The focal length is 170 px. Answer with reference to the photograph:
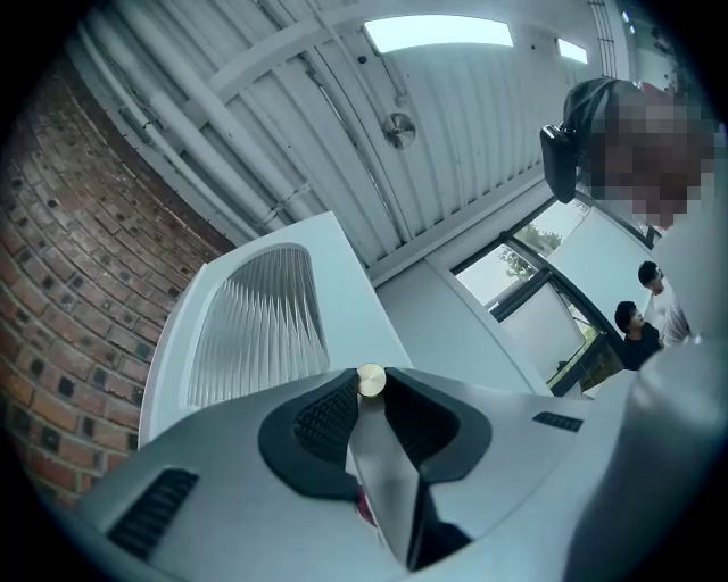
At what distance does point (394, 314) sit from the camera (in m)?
1.482

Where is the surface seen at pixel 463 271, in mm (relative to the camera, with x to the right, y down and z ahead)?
(1095, -184, 1761)

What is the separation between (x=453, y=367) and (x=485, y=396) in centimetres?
122.2

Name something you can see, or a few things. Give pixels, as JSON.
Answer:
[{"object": "door", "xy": [255, 324]}, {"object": "brass knob", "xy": [371, 381]}]

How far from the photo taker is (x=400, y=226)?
1.576 meters

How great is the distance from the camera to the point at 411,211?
4.935 ft

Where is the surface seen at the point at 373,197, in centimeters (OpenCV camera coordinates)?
(7.2, -74.4, 131.9)

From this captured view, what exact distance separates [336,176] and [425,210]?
909mm

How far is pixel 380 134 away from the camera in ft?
3.206

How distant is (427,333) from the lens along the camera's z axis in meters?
1.255

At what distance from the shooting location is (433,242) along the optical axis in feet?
5.173

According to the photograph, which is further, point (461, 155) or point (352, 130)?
point (461, 155)

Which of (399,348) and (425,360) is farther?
(425,360)

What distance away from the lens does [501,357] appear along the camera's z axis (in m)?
0.925

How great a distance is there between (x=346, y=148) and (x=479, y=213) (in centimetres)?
140.9

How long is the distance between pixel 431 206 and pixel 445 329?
1.145 metres

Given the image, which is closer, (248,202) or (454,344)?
(248,202)

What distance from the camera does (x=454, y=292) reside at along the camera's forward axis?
133.4 centimetres
